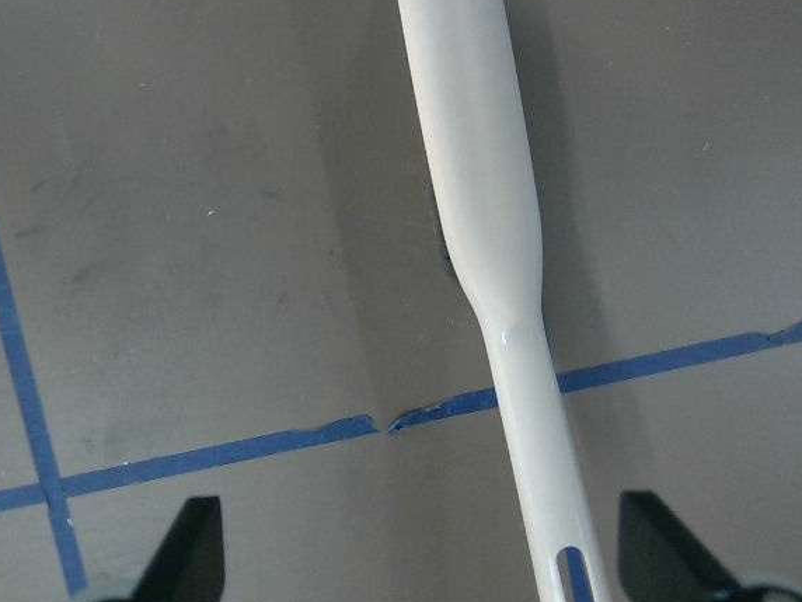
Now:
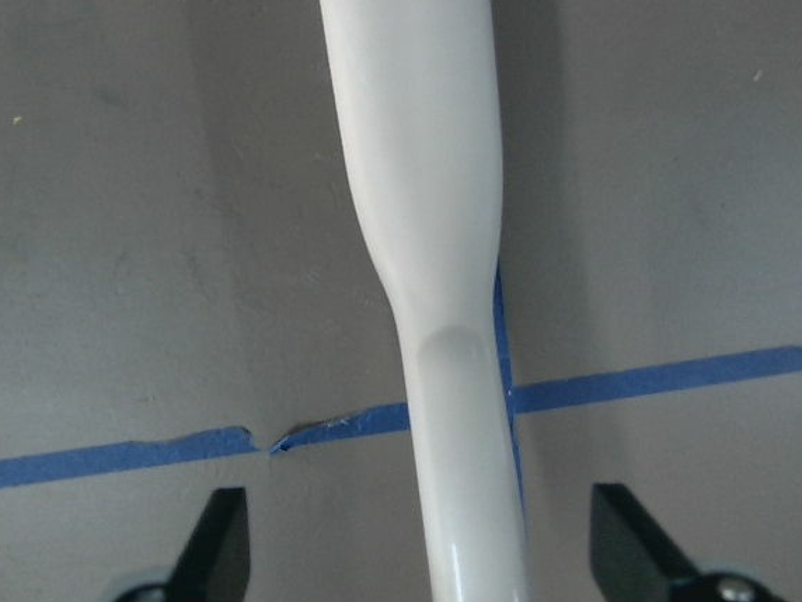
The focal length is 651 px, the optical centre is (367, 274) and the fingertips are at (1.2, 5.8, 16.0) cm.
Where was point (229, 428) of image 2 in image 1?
[357, 416]
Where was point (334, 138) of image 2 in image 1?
[422, 209]
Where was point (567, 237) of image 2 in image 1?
[584, 265]
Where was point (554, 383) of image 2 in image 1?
[584, 370]
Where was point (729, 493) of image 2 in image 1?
[721, 445]
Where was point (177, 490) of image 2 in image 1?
[322, 464]
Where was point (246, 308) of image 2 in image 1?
[366, 330]
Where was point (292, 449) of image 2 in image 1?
[402, 429]
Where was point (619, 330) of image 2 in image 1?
[627, 328]
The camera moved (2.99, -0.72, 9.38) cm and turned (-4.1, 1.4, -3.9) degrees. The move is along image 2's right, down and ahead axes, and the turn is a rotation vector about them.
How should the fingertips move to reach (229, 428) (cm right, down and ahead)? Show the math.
Match in image 1: (357, 416)
Lens distortion: small
Corrected for the turn = (357, 416) rotated by (4.1, -1.4, 3.9) degrees = (333, 366)
Shift in x = 333 − 229 = 104 px
Pixels from centre = 333 − 367 = -34 px
Depth = (focal length × move right − pixels from centre × move ahead) / shift = (651 × 2.99 − (-34) × 9.38) / 104 = (1946.49 − (-318.92)) / 104 = 2265.41 / 104 = 21.8 cm
Right of the camera = (x − centre x) × depth / focal length = (229 − 367) × 21.8 / 651 = -4.6 cm
Down from the camera = (y − centre y) × depth / focal length = (428 − 274) × 21.8 / 651 = 5.2 cm
Offset = (right, down, depth) − fingertips = (-4.6, 5.2, 21.8) − (1.2, 5.8, 16.0) = (-5.8, -0.6, 5.8) cm
Would the fingertips close on that exact spot? no
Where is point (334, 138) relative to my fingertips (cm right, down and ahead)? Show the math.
Match in image 1: (422, 209)
Lens distortion: small
Corrected for the turn = (422, 209) rotated by (4.1, -1.4, 3.9) degrees = (412, 165)
Shift in x = 412 − 334 = 78 px
Pixels from centre = 412 − 367 = 45 px
Depth = (focal length × move right − pixels from centre × move ahead) / shift = (651 × 2.99 − 45 × 9.38) / 78 = (1946.49 − 422.1) / 78 = 1524.39 / 78 = 19.5 cm
Right of the camera = (x − centre x) × depth / focal length = (334 − 367) × 19.5 / 651 = -1.0 cm
Down from the camera = (y − centre y) × depth / focal length = (138 − 274) × 19.5 / 651 = -4.1 cm
Offset = (right, down, depth) − fingertips = (-1.0, -4.1, 19.5) − (1.2, 5.8, 16.0) = (-2.2, -9.9, 3.5) cm
Would the fingertips close on that exact spot? no
